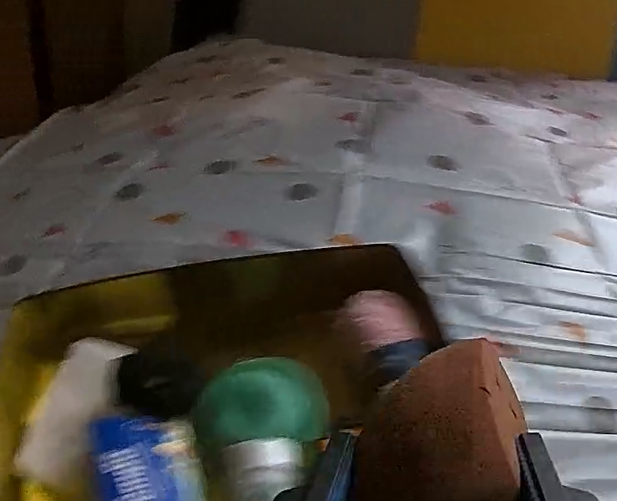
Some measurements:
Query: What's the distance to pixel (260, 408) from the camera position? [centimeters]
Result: I'd estimate 25.4 cm.
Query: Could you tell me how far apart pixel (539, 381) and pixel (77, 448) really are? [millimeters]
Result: I get 294 mm.
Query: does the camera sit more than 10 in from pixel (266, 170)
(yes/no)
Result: yes
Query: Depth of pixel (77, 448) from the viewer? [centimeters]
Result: The depth is 25.7 cm.
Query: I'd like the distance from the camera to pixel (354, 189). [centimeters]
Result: 48.9 cm.
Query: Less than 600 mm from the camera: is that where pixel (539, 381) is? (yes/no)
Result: yes
